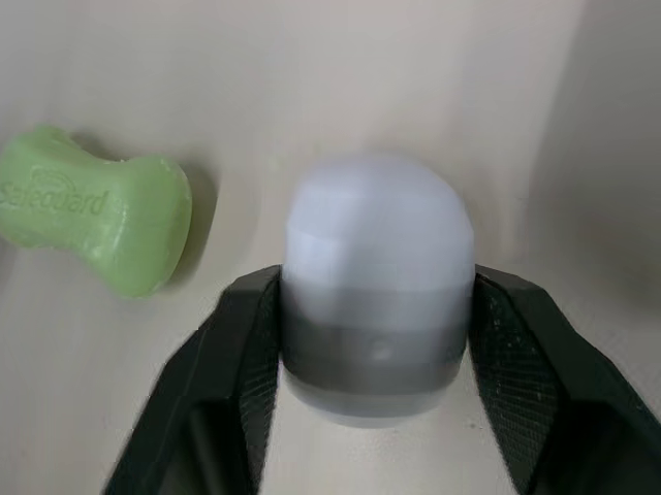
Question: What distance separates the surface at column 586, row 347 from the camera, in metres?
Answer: Depth: 0.064 metres.

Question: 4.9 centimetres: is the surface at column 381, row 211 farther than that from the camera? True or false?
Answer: true

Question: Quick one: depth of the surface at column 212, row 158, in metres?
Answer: Depth: 0.153 metres.

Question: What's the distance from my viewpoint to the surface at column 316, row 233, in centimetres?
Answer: 8.0 centimetres or so.

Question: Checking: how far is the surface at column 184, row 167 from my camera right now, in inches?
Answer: Maybe 6.3 inches.

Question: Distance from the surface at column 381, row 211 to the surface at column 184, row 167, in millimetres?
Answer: It's about 109 millimetres.

